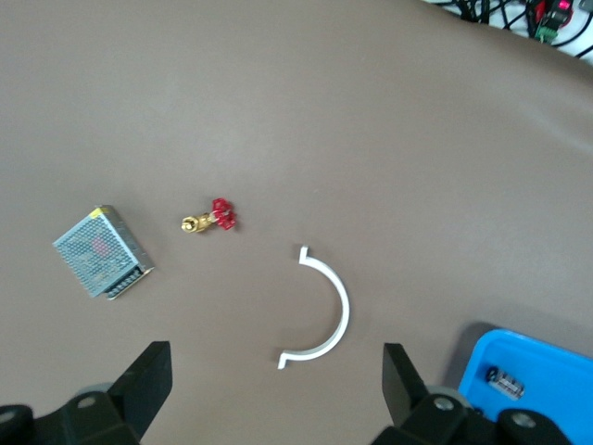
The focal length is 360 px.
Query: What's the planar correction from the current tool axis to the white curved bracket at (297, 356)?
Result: 7 mm to the right, 177 mm down
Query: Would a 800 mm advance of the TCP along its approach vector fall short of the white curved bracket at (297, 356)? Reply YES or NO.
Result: NO
